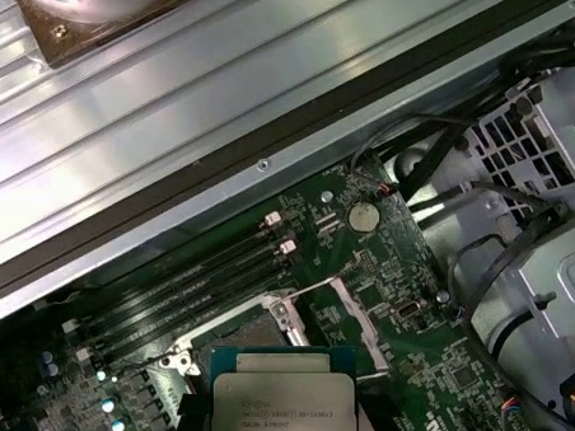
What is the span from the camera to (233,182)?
0.625 feet

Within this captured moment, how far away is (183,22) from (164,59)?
0.104ft

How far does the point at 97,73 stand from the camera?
0.367 metres

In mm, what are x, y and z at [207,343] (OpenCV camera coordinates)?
(-52, 84, 326)

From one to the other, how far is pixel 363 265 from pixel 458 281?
7.0cm

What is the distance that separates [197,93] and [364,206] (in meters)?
0.148

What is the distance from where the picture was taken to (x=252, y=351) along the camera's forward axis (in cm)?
15.0

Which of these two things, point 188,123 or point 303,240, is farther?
point 188,123

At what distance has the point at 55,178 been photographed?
0.360 metres

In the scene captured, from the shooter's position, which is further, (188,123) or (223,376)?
(188,123)

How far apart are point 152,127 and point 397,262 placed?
0.199m

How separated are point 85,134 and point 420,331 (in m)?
0.274

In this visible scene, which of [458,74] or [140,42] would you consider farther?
[140,42]

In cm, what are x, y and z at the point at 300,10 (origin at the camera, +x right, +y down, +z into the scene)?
(1.0, -15.3, 37.7)

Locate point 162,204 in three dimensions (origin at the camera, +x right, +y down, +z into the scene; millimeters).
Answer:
(-48, -4, 188)

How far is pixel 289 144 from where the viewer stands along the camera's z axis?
0.633ft

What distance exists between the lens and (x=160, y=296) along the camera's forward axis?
0.329m

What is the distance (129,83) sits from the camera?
36.7cm

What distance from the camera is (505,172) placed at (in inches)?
13.11

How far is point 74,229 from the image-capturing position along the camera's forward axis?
185mm

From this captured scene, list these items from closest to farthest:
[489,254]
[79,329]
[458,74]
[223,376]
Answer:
[223,376] < [458,74] < [79,329] < [489,254]

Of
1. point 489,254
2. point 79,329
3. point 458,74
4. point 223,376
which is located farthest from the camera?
point 489,254

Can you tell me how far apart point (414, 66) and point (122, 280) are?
23.1 cm
